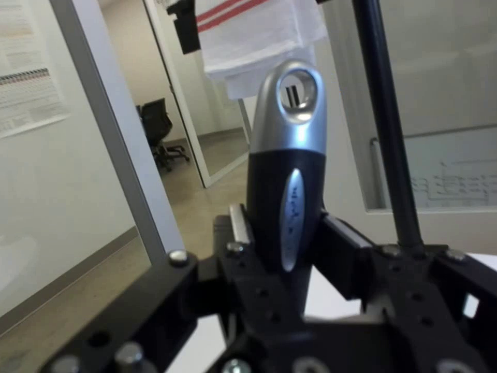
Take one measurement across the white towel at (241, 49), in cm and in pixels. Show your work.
Actual size ≈ 15.4 cm
Edges: (202, 49), (313, 49)
Size in the image = 313 - 202 = 111 px
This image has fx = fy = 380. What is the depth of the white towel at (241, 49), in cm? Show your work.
Depth = focal length · actual size / size in the image = 380 · 15.4 / 111 = 52.7 cm
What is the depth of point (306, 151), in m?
0.137
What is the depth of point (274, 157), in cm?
13.9
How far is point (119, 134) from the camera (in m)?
0.845
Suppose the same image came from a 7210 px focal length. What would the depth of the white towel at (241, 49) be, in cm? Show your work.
Depth = focal length · actual size / size in the image = 7210 · 15.4 / 111 = 1000.3 cm
